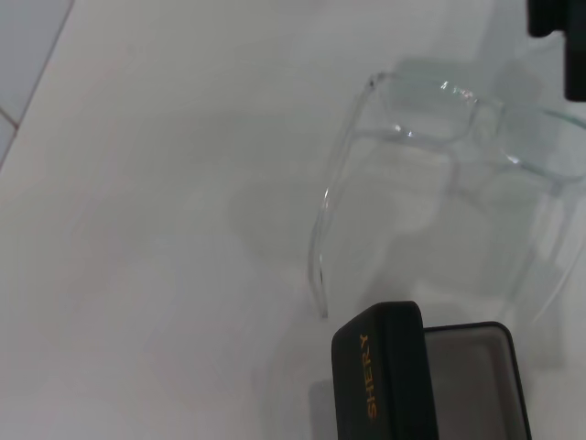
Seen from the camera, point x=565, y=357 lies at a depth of 29 cm.
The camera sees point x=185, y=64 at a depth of 46 cm.
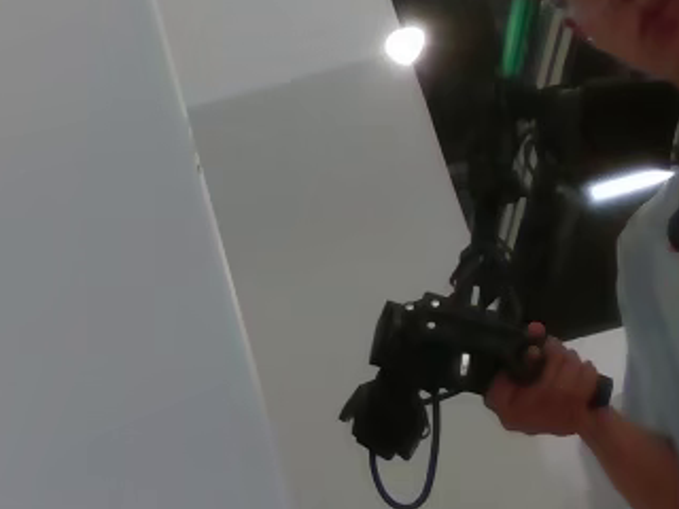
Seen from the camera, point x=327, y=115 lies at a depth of 215 cm.
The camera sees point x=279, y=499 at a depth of 83 cm.
